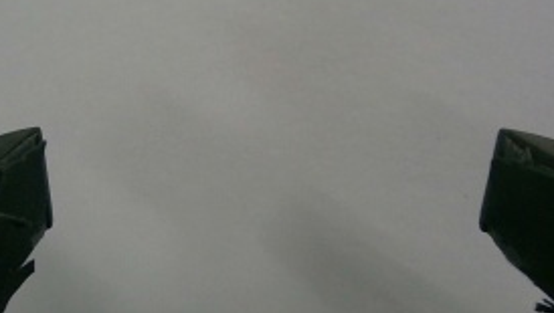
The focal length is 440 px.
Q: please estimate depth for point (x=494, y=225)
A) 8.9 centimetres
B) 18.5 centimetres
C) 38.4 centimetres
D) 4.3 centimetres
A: A
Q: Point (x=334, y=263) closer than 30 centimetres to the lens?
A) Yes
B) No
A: A
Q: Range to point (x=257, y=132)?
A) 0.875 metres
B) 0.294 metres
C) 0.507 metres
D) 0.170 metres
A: D
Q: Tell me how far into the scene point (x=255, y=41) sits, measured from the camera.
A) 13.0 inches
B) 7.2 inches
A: B
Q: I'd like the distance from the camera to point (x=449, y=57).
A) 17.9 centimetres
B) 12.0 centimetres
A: A
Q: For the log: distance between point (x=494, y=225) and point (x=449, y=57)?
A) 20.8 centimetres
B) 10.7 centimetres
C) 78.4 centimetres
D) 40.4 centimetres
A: B
